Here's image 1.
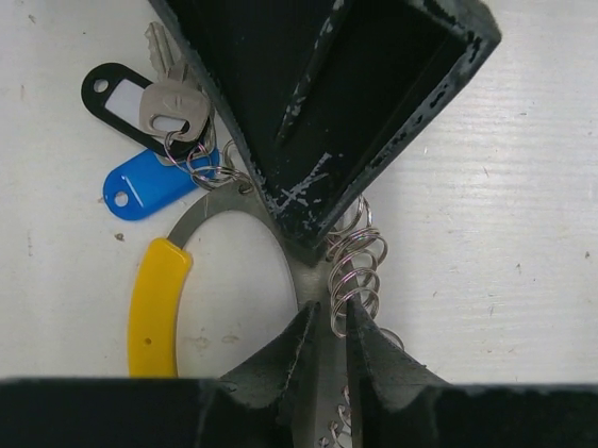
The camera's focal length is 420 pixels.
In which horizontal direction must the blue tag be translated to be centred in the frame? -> Right.
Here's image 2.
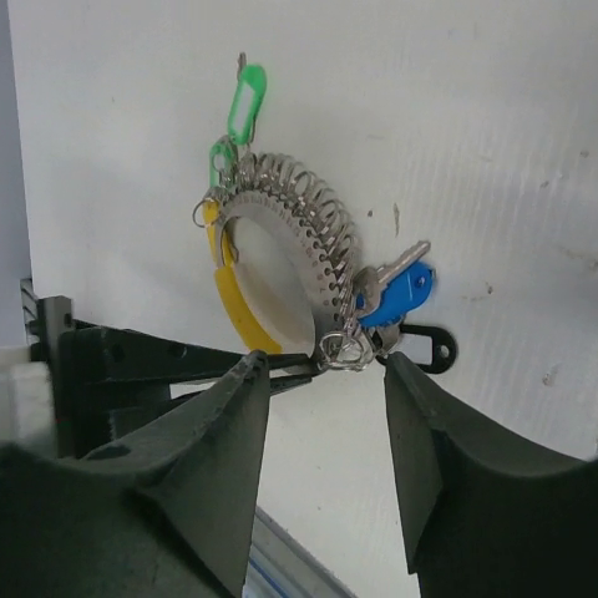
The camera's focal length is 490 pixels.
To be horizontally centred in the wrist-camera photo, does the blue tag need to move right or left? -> Left.
